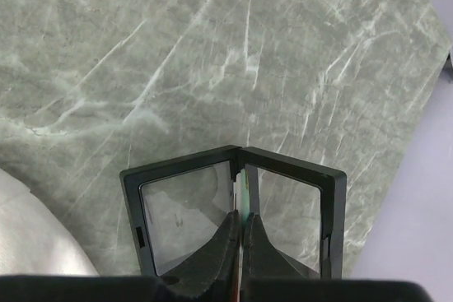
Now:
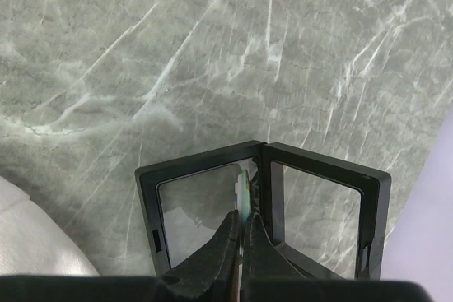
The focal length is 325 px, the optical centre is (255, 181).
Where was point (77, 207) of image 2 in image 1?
[72, 201]
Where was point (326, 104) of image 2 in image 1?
[302, 110]
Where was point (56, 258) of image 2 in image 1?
[53, 245]
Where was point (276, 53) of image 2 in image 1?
[253, 64]
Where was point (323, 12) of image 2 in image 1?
[296, 27]
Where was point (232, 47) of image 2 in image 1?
[213, 58]
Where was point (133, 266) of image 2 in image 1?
[123, 257]
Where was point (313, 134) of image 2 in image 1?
[290, 137]
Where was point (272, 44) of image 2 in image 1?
[249, 55]
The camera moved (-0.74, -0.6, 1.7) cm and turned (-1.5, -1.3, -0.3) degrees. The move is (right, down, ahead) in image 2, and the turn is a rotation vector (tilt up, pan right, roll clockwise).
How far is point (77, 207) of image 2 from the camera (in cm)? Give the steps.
Match in image 1: (72, 201)
Lens distortion: small
With the camera's turn undone = (72, 201) rotated by (1.5, 1.3, 0.3) degrees = (82, 191)
Disparity in y = 191 − 207 = -16 px
Pixels from centre = 191 − 181 = 10 px
Depth = (focal length × move down − pixels from centre × move ahead) ÷ disparity = (325 × (-0.6) − 10 × 1.7) ÷ (-16) = (-195 − 17) ÷ (-16) = -212 ÷ (-16) = 13.2 cm
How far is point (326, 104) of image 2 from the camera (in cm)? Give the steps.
Match in image 1: (302, 110)
Lens distortion: small
With the camera's turn undone = (302, 110) rotated by (1.5, 1.3, 0.3) degrees = (310, 101)
Disparity in x = 310 − 326 = -16 px
Pixels from centre = 310 − 255 = 55 px
Depth = (focal length × move right − pixels from centre × move ahead) ÷ disparity = (325 × (-0.74) − 55 × 1.7) ÷ (-16) = (-240.5 − 93.5) ÷ (-16) = -334 ÷ (-16) = 20.9 cm
